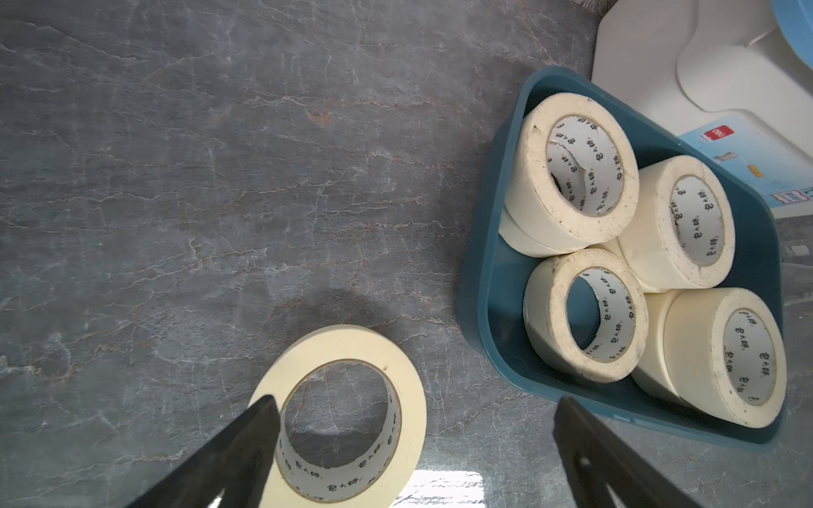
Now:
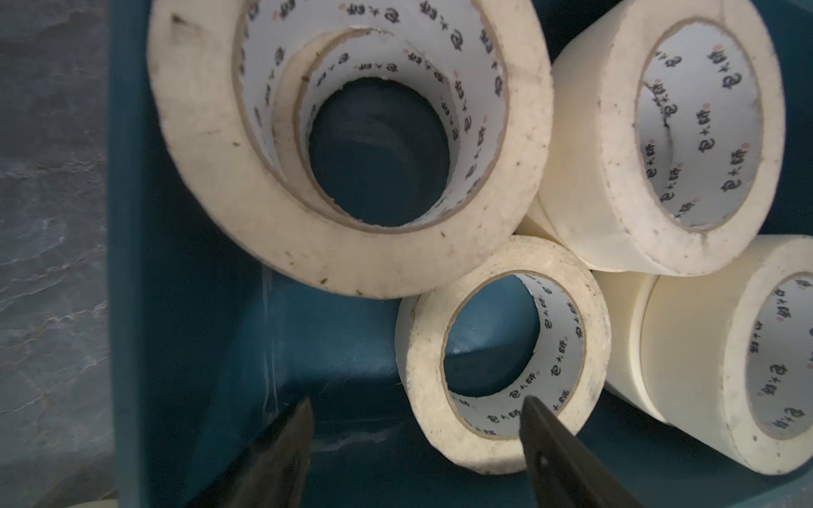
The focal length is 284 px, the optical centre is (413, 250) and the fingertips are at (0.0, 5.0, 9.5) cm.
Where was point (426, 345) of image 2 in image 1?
[560, 288]
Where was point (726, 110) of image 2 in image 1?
[706, 219]
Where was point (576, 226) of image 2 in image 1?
[637, 249]
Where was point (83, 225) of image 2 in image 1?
[402, 186]
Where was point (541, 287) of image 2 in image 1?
[608, 289]
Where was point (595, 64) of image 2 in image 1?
[653, 180]
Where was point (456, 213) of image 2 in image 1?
[603, 216]
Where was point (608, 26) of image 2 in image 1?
[658, 167]
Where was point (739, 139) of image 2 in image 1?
[713, 233]
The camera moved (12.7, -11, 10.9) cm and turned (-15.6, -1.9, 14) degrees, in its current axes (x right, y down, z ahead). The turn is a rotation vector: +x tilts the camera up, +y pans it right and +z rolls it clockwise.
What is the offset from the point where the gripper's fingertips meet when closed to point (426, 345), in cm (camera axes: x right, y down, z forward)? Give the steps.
Same point in image 1: (560, 288)
Lens distortion: small
Without the rotation = (560, 288) rotated by (15.6, 1.9, -14) degrees = (570, 171)
Disparity in y = 171 - 345 = -174 px
Pixels from centre = 171 - 250 = -79 px
Depth = (focal length * move down - pixels from centre * move ahead) / disparity = (284 * (-11) - (-79) * 10.9) / (-174) = (-3124 - (-861.1)) / (-174) = -2262.9 / (-174) = 13.0 cm
Right of the camera ≈ 0.6 cm
Down from the camera ≈ 4.1 cm
Offset = (right, down, depth) - fingertips = (0.6, 4.1, 13.0) - (0.0, 5.0, 9.5) = (0.6, -0.9, 3.5) cm
Between the fingers? no
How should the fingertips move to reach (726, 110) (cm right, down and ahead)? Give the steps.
Same point in image 1: (706, 219)
Lens distortion: small, but non-square pixels can throw off triangulation
Depth by eye ≈ 13.8 cm
Right of the camera ≈ 15.3 cm
Down from the camera ≈ -6.5 cm
Offset = (right, down, depth) - fingertips = (15.3, -6.5, 13.8) - (0.0, 5.0, 9.5) = (15.3, -11.5, 4.3) cm
Between the fingers? no
